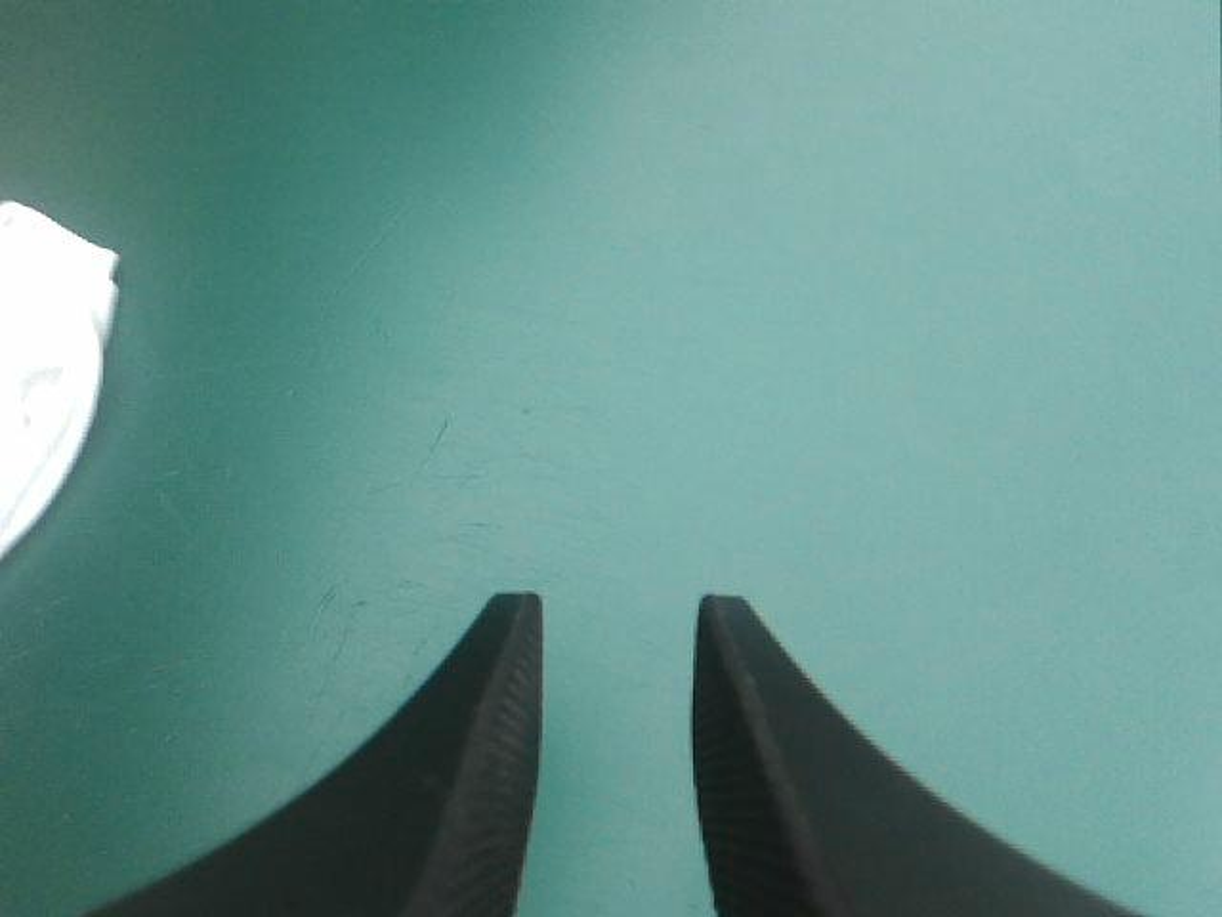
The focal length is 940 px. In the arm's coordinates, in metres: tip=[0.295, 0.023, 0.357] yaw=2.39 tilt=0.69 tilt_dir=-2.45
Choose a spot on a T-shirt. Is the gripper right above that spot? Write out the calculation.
T-shirt: pixel (39, 365)
Where the gripper would land: (535, 705)
Gap right in the picture ≈ -0.216 m
Gap up in the picture ≈ 0.134 m
Picture right, in the arm's axes = (cos(yaw), sin(yaw)) = (cos(2.39), sin(2.39)) = (-0.731, 0.683)
Picture up, in the arm's axes = (-sin(yaw), cos(yaw)) = (-0.683, -0.731)
Move = gap right × picture right + gap up × picture up = -0.216 × (-0.731, 0.683) + 0.134 × (-0.683, -0.731) = (0.066, -0.245) m
Target = tip + move = (0.295, 0.023) + (0.066, -0.245) = (0.361, -0.222) m
Distance to move = √(0.066² + (-0.245)²) = 0.254 m
Lined up (within 0.02 m)? 0.254 ≥ 0.02, so no
